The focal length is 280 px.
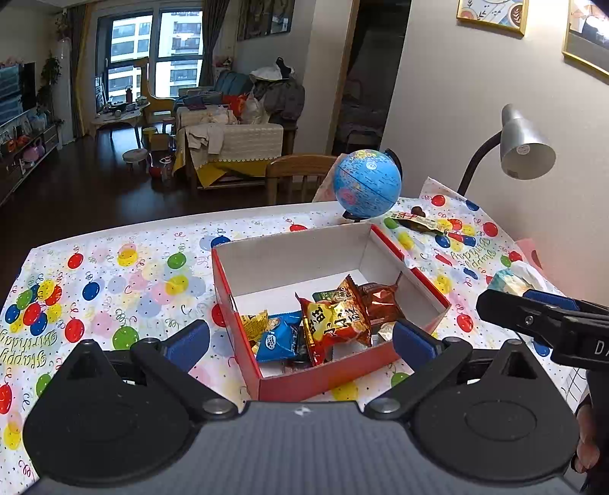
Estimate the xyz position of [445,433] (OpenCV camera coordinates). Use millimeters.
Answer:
(30, 38, 46)

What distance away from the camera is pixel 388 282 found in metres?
0.472

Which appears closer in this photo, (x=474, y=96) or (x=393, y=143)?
(x=474, y=96)

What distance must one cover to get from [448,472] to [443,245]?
2.321ft

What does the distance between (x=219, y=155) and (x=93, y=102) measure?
350.9 cm

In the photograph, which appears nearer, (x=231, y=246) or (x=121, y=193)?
(x=231, y=246)

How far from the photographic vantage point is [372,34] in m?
3.433

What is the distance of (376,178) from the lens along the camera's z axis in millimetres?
490

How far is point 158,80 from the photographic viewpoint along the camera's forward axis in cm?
357.5

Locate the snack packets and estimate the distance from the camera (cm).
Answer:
(335, 320), 33.6 cm

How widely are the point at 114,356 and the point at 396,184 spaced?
519 mm

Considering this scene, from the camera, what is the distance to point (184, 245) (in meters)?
0.538

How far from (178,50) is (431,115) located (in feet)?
14.519

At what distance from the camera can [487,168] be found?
0.790m

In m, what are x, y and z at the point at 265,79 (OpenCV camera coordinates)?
(-0.271, -1.304, 1.844)

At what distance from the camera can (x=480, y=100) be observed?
0.734 metres

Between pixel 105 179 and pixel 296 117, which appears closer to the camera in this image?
pixel 296 117

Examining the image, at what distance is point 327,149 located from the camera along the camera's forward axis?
7.541 ft
